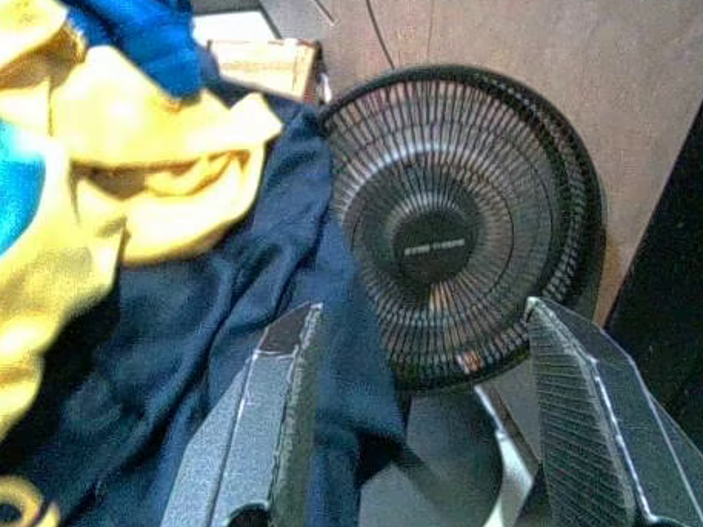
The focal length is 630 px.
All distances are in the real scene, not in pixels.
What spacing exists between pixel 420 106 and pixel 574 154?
138mm

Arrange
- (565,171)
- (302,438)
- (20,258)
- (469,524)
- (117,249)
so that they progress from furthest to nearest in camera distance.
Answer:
(469,524) → (565,171) → (117,249) → (20,258) → (302,438)

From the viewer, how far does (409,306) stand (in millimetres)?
633

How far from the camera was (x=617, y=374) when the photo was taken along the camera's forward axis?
0.085 metres

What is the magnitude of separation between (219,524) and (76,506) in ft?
0.391

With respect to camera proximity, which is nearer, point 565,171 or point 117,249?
point 117,249

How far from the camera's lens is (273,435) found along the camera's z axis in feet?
0.252

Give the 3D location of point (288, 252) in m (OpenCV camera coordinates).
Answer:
(-0.022, -0.004, 0.221)

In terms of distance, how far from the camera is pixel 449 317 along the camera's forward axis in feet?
2.058

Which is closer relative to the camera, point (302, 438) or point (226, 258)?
point (302, 438)

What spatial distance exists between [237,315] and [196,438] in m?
0.117

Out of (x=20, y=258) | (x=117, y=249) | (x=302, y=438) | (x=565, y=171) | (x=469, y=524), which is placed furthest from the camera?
(x=469, y=524)

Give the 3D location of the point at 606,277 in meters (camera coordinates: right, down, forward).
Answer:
(0.230, 0.012, 0.564)

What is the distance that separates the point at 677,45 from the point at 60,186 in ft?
1.447

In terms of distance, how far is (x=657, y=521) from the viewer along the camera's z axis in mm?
66

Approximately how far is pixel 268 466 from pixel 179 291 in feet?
0.469

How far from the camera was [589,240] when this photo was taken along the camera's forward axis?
1.756 ft

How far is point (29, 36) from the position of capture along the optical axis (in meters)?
0.210

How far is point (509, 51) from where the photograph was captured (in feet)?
2.025

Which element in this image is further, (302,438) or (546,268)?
(546,268)

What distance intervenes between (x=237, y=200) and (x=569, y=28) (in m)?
0.428

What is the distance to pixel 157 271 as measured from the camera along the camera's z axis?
21.3 centimetres

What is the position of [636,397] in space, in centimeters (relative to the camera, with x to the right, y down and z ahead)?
(3.7, 1.7, 8.1)
